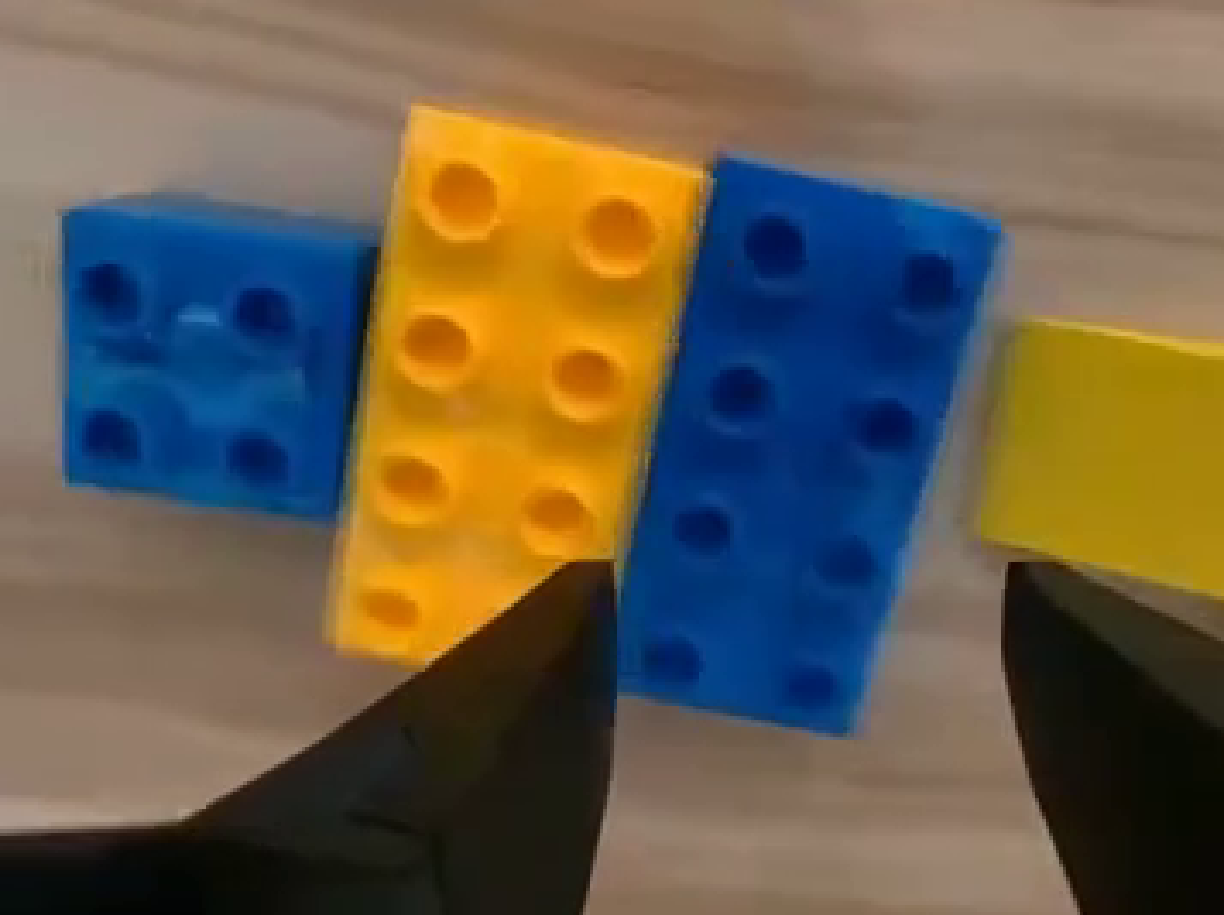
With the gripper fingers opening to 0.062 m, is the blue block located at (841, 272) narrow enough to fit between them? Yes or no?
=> yes
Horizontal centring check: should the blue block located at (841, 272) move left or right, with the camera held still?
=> left
